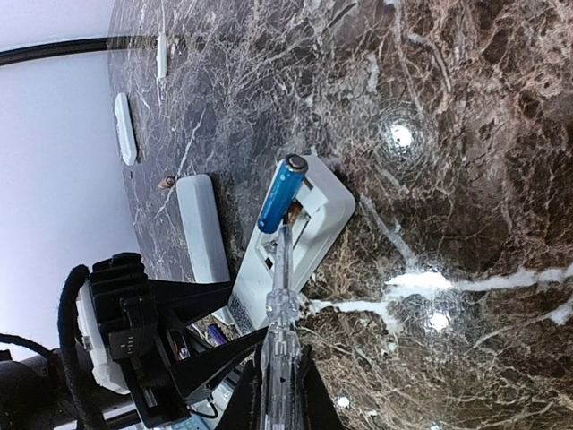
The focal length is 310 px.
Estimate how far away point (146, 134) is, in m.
0.401
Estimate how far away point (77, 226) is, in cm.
63.3
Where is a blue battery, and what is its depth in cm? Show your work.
Location: (293, 169)
Edges: (270, 189), (293, 199)
Size in the image = √((293 - 270)² + (199 - 189)²) = 25 px
Real size ≈ 1.0 cm
Distance from the camera = focal length · real size / size in the image = 310 · 1.0 / 25 = 12.4 cm
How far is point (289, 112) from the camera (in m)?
0.150
